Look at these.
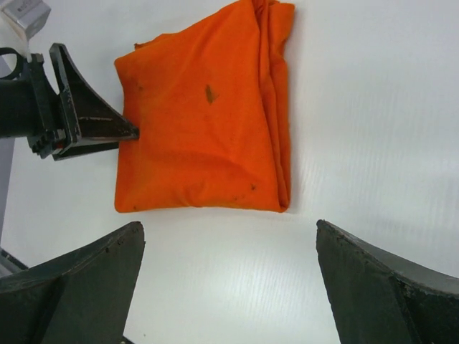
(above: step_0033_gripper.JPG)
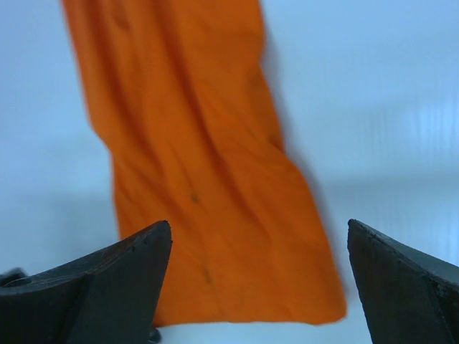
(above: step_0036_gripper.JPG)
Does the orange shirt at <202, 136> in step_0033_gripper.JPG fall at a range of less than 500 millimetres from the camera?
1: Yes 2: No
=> 1
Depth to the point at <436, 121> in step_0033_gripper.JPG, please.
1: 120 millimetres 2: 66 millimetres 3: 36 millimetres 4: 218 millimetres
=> 4
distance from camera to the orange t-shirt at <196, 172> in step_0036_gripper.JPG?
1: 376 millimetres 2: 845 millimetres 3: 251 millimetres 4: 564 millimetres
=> 3
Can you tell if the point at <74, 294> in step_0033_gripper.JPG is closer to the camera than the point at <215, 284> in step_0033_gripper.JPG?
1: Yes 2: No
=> 1
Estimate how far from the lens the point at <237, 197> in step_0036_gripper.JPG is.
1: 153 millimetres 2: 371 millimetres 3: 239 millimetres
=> 3
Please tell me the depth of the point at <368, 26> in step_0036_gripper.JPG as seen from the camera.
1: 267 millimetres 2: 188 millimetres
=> 2
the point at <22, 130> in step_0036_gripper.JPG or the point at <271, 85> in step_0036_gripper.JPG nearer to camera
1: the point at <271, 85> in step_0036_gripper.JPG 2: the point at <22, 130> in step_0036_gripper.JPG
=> 1
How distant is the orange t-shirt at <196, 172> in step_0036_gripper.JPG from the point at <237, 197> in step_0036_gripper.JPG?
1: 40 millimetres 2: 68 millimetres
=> 1
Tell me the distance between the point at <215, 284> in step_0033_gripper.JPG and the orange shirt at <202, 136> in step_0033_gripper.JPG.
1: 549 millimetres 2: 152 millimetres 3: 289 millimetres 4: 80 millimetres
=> 2
